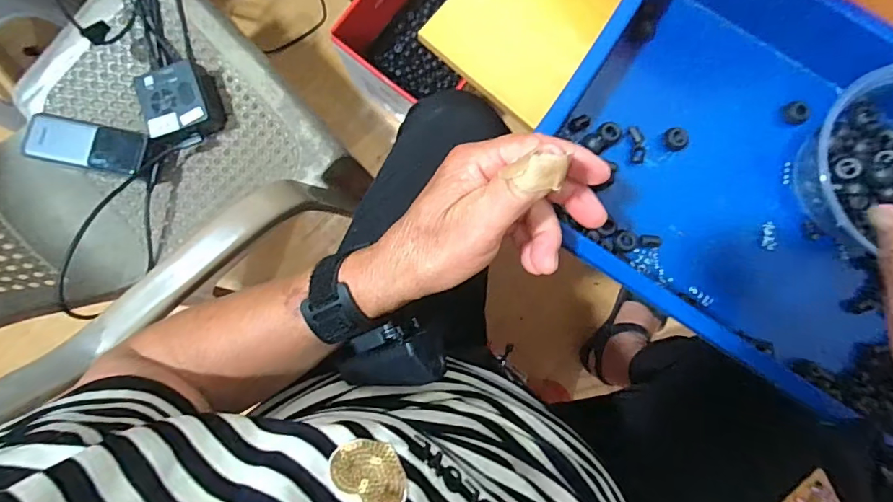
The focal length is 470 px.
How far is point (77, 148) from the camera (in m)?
0.53
